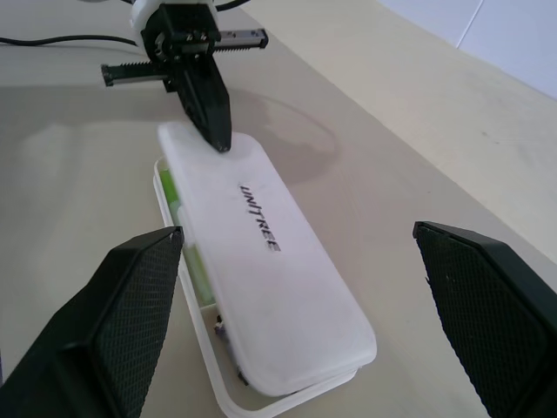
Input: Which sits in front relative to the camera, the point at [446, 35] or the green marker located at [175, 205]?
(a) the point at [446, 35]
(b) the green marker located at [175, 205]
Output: (b) the green marker located at [175, 205]
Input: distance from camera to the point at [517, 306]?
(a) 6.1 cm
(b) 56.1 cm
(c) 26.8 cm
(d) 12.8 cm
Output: (a) 6.1 cm
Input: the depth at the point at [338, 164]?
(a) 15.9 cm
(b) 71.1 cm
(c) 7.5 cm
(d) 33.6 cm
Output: (d) 33.6 cm
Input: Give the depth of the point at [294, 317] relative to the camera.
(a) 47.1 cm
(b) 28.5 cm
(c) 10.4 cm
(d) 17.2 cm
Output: (d) 17.2 cm
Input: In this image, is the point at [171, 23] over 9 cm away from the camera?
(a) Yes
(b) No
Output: (a) Yes
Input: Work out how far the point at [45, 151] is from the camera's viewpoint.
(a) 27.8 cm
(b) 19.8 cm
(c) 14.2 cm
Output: (a) 27.8 cm
